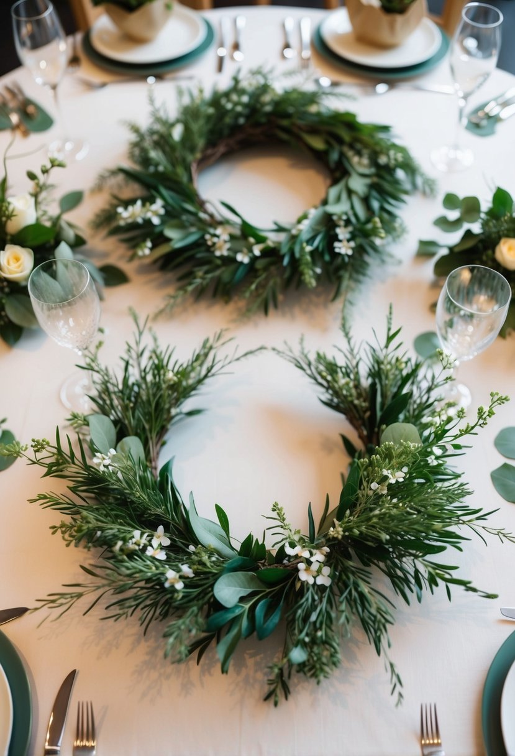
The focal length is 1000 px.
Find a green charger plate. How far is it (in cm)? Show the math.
Location: (381, 70)
Endpoints: (320, 53), (437, 64)
Span in the image = √((437 - 320)² + (64 - 53)²) = 118 px
True span ≈ 23.2 cm
Distance = focal length · true span / span in the image = 1000 · 23.2 / 118 = 196.6 cm
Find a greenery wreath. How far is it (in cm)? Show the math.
Location: (230, 234)
Endpoints: (97, 216), (432, 188)
Span in the image = √((432 - 97)² + (216 - 188)²) = 336 px
True span ≈ 59.1 cm
Distance = focal length · true span / span in the image = 1000 · 59.1 / 336 = 175.9 cm
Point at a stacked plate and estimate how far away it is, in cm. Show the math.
Location: (380, 58)
Endpoints: (314, 42), (445, 55)
Span in the image = √((445 - 314)² + (55 - 42)²) = 132 px
True span ≈ 26.3 cm
Distance = focal length · true span / span in the image = 1000 · 26.3 / 132 = 199.2 cm
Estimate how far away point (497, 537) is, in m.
1.423
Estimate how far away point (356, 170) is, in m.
1.789
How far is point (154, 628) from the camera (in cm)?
135.9
